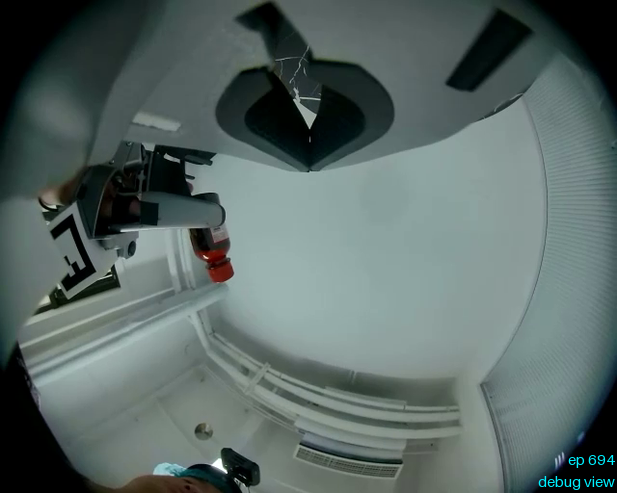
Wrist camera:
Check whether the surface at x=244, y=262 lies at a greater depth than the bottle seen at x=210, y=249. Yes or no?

Yes

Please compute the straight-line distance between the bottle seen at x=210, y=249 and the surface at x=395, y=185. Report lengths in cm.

About 104.0 cm

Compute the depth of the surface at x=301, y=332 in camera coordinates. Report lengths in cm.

About 143.8 cm

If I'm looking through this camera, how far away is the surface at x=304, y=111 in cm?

About 83.3 cm

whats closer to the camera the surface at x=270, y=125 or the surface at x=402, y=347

The surface at x=270, y=125

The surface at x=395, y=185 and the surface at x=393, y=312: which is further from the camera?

The surface at x=393, y=312

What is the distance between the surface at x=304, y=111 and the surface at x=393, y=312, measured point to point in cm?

About 167.6 cm

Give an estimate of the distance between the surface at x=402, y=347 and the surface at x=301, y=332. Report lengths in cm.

About 101.1 cm

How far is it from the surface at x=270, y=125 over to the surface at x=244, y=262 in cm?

About 168.1 cm

